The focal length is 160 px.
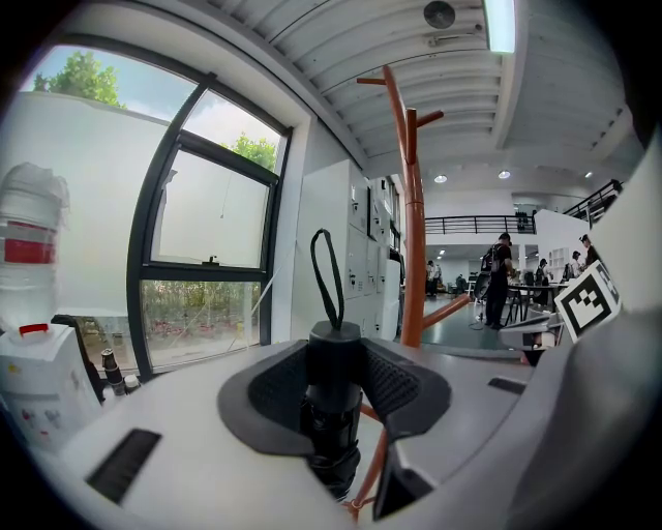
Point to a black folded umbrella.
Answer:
[332,415]

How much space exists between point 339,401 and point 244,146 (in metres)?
1.584

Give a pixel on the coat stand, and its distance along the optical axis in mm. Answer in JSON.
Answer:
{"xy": [413, 228], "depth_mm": 229}

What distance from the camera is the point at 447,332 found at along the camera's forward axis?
193.1 cm

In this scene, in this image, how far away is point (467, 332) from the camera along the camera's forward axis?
6.046 feet

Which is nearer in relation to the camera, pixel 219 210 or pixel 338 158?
pixel 219 210

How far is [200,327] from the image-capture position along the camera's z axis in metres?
0.832

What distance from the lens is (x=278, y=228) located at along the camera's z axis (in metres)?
1.236

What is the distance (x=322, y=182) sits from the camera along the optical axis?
1.014 metres

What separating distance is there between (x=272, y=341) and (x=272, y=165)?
1583 millimetres

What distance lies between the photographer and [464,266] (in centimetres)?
534.4

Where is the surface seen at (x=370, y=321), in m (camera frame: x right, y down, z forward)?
(0.323, 0.472, 1.245)

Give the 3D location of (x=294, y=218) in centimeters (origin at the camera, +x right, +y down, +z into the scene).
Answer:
(-28.6, -34.9, 113.6)

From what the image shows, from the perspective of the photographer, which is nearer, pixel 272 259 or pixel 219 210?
pixel 219 210

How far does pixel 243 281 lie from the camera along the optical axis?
1.078m

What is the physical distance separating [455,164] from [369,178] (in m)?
1.267

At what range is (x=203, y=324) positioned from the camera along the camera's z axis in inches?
33.60

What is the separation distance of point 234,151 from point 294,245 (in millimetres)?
860
